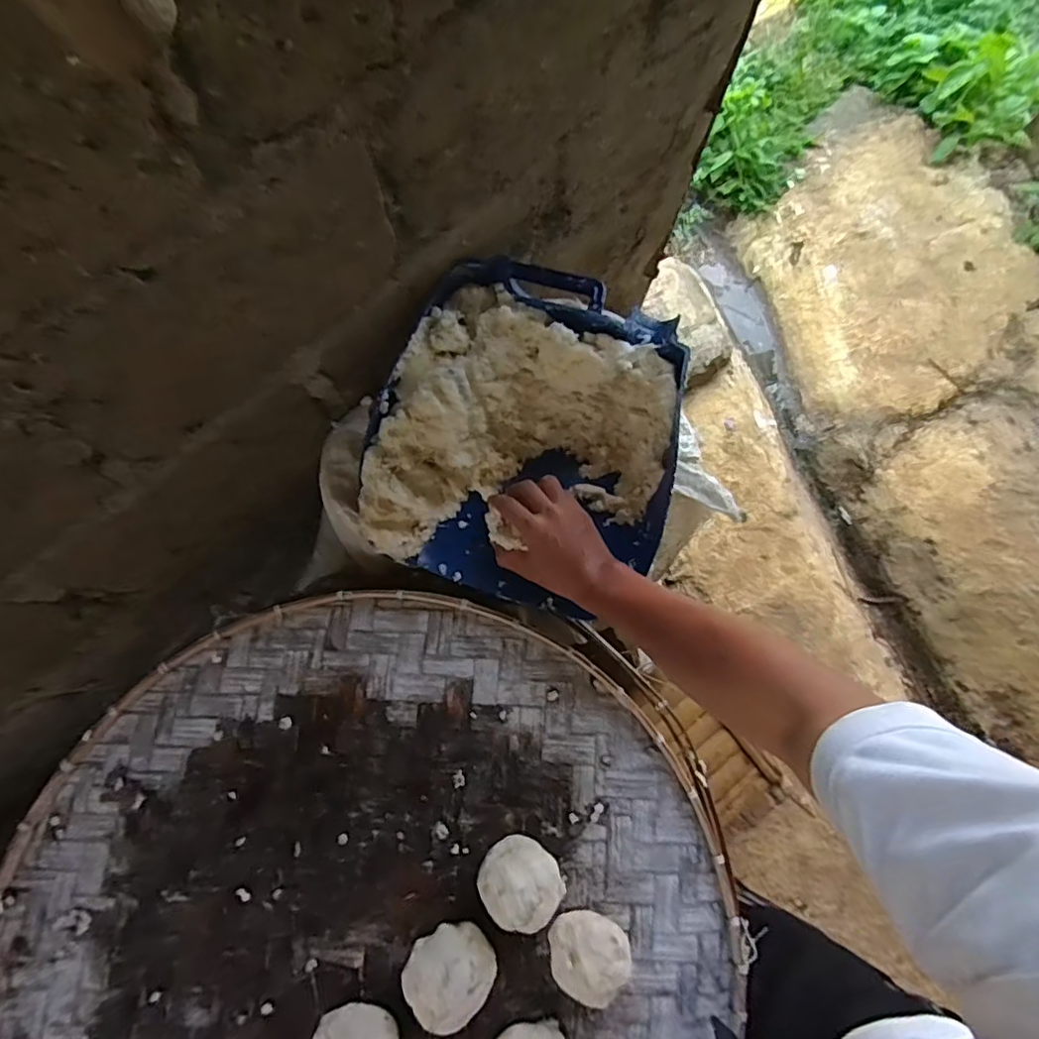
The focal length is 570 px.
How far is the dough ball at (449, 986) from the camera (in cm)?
53.1
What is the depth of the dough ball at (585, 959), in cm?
53.5
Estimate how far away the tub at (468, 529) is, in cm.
62.2
